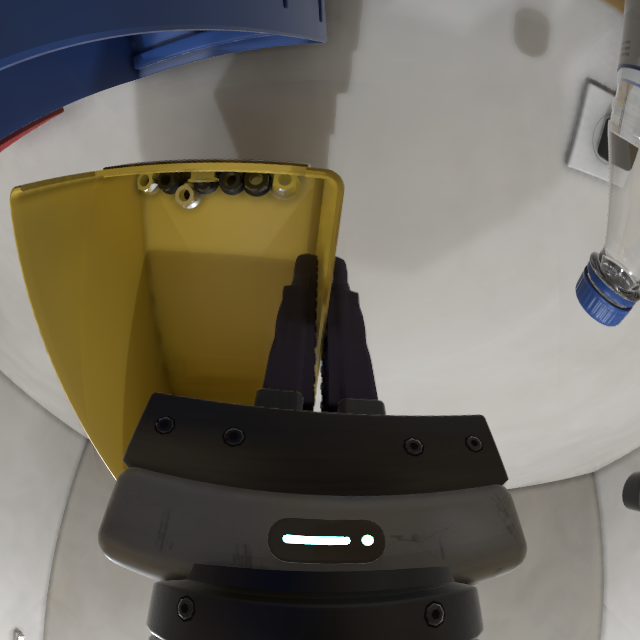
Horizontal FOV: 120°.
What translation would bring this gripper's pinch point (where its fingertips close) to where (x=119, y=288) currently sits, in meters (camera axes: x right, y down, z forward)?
(-0.144, 0.005, 0.021)

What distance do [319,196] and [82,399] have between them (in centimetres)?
20.9

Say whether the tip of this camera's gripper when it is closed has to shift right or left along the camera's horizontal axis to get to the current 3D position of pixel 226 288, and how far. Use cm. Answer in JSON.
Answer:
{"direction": "left", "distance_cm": 7.4}

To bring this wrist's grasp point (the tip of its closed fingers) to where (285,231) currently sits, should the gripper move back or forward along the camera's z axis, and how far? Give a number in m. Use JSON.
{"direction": "forward", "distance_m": 0.044}

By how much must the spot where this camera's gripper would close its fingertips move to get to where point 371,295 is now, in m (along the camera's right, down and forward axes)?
(0.059, 0.000, 0.177)

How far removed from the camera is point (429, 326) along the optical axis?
37.2cm

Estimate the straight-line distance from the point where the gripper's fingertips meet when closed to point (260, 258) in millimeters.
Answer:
73

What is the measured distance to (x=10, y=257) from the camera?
0.34m

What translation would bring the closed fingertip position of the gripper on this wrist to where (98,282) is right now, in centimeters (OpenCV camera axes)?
(-14.4, 0.4, -0.5)

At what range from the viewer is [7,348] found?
67.1 centimetres

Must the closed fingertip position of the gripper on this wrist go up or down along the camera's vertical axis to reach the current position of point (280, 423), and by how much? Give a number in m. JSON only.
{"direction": "down", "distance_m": 0.049}

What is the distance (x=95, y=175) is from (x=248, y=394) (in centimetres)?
23.2

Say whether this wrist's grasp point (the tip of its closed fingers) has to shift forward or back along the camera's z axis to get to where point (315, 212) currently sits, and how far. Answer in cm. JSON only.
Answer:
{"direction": "forward", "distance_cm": 3.7}

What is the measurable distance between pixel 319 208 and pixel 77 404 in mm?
208

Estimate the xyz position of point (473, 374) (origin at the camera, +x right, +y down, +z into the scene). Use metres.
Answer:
(0.249, 0.088, 0.447)

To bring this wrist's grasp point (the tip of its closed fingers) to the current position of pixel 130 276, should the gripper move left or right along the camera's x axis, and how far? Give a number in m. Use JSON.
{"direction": "left", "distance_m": 0.143}

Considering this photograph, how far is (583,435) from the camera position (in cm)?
68.6

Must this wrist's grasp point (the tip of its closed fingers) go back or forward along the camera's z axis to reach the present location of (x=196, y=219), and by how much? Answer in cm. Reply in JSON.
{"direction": "forward", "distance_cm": 3.9}

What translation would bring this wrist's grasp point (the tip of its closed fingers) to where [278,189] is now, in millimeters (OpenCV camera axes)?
(-26, -54, 14)

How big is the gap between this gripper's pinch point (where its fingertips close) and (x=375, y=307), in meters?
0.20
